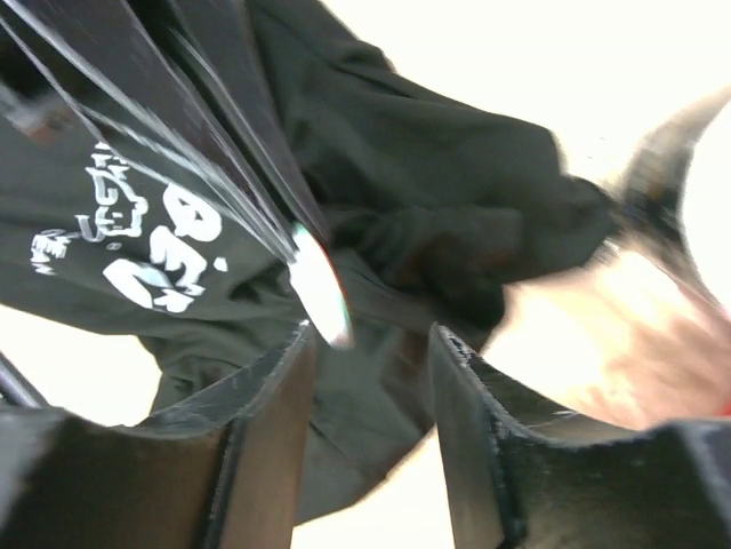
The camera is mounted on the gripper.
Q1. Looking at this frame, how far are the fingertips from the garment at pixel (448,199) in inches? Format: JSON
A1. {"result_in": 4.2}

